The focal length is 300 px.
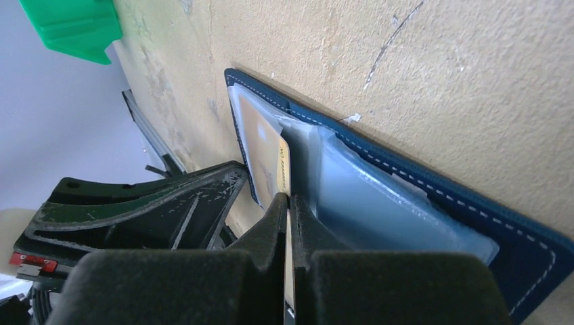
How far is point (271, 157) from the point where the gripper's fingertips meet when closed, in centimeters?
2.2

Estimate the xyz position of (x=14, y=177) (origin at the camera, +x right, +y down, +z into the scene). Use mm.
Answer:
(-493, 17, 515)

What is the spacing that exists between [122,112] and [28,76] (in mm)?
150

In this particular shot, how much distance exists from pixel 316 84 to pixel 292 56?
1.6 centimetres

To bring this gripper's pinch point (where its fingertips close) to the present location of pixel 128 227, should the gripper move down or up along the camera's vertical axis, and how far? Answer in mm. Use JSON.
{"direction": "down", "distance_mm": 23}

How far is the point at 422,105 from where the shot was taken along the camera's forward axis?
82 millimetres

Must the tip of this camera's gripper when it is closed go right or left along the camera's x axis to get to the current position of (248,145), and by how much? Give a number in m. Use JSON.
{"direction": "left", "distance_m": 0.025}

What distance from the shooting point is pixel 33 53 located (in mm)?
436

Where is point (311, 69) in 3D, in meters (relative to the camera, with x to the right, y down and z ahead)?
(0.007, -0.038, 0.113)

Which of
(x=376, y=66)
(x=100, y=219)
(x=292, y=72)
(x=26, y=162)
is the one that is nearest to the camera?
(x=376, y=66)

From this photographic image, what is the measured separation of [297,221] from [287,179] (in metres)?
0.036

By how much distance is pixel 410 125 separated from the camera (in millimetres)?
88

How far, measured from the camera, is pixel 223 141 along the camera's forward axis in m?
0.232

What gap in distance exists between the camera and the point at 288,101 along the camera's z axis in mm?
130

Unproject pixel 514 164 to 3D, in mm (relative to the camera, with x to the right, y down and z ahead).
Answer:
(53, -1, 70)

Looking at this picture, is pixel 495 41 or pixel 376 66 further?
pixel 376 66

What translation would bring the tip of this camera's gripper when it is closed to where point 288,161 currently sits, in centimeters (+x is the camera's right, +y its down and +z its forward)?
(0.0, -1.8, -2.1)

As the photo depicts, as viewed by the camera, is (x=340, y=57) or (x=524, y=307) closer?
(x=524, y=307)

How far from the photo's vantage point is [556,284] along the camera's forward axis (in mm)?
71

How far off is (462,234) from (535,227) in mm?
16

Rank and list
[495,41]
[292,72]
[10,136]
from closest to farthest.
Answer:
1. [495,41]
2. [292,72]
3. [10,136]

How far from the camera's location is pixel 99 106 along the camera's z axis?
0.540 m

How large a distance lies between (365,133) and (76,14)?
1.160 feet

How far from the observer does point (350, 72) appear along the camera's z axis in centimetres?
9.8

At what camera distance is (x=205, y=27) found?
0.169m

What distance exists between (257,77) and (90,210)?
0.130m
